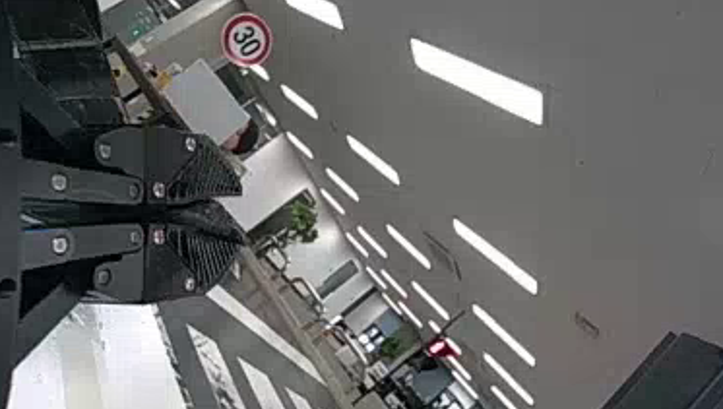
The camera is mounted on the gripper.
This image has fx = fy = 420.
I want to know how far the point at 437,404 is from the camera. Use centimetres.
It's 845.8 centimetres away.
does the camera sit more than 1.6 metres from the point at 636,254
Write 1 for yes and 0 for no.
1
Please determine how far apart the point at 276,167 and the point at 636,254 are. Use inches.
About 268.6 inches apart.
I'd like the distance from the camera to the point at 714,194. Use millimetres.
Maybe 2014 millimetres.
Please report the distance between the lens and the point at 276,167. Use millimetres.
Maybe 8489 millimetres.
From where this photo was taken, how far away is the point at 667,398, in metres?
The camera is 1.310 metres from the point at 667,398.
